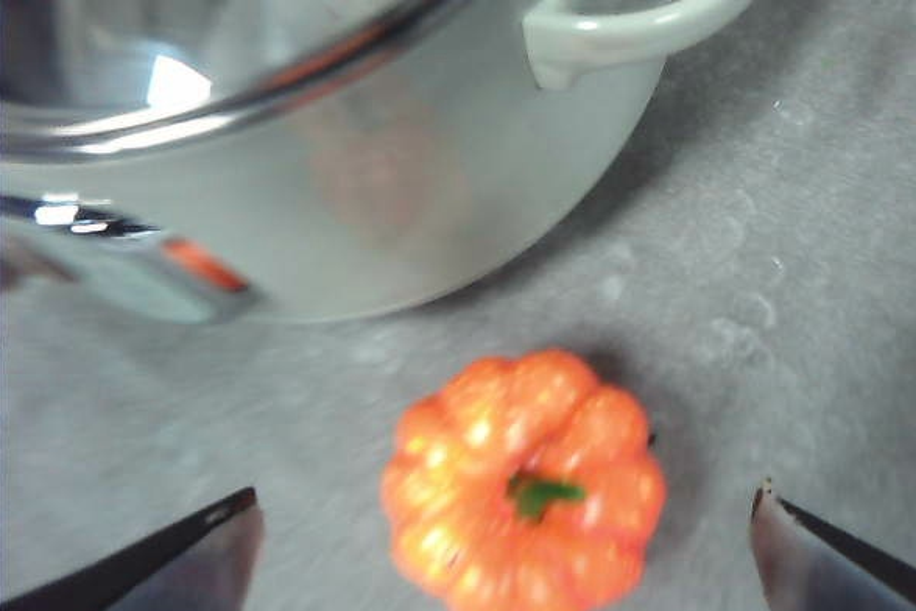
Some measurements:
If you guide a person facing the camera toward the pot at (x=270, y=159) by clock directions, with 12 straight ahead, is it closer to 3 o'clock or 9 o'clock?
3 o'clock
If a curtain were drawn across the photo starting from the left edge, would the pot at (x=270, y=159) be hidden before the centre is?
yes
